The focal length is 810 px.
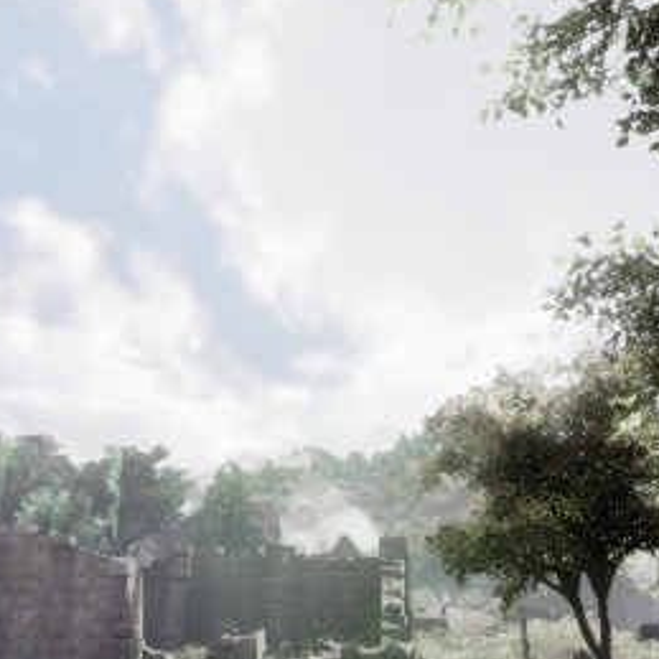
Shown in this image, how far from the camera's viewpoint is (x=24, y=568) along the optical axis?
27.9 m

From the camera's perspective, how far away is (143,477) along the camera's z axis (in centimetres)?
7219

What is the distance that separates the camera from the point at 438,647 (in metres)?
39.6

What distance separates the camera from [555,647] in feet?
106

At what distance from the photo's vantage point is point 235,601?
3593cm

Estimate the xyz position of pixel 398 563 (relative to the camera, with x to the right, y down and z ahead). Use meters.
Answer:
(2.68, 9.12, 32.68)

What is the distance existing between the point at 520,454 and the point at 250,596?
17762mm

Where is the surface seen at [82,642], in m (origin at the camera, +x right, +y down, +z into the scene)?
(-8.06, 10.11, 26.78)

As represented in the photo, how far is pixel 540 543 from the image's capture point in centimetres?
2351

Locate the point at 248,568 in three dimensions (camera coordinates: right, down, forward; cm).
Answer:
(-362, 1045, 3641)

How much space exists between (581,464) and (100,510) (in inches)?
2175

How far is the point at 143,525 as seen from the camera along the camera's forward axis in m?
70.6

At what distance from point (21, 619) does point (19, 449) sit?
47.5 m

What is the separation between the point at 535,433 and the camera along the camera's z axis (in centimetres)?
2237

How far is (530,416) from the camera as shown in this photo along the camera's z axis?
23454 mm
